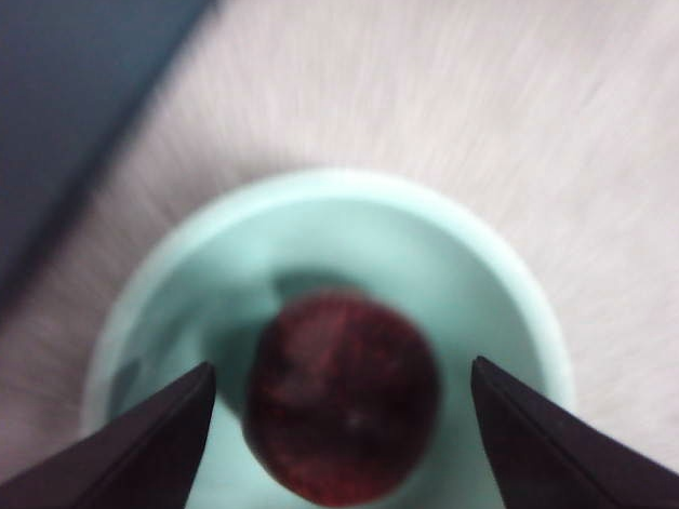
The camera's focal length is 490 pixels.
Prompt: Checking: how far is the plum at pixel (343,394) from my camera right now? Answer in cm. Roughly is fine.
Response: Approximately 12 cm.

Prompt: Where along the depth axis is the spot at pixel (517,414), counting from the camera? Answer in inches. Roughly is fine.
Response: Approximately 4 in.

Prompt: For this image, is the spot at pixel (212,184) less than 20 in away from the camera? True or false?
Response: True.

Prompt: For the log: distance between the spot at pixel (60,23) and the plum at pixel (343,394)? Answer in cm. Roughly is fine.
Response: Approximately 17 cm.

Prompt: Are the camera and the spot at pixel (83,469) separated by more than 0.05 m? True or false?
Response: True.

